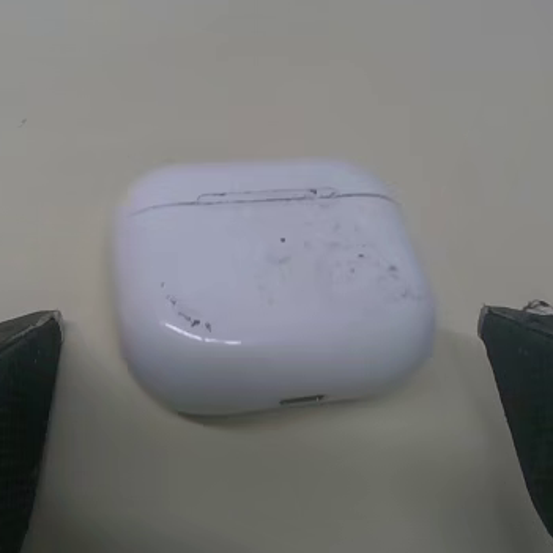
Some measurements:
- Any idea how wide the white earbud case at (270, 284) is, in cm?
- Close to 5.0 cm.
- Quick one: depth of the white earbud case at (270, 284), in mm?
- The white earbud case at (270, 284) sits about 95 mm away.
